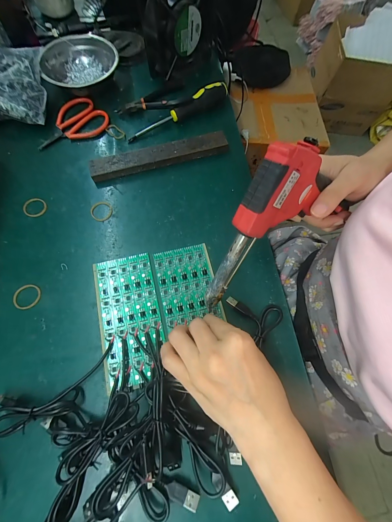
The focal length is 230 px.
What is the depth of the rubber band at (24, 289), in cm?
27.5
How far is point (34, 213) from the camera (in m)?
0.317
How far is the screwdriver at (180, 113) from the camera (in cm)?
36.7
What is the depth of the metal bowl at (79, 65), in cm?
38.5
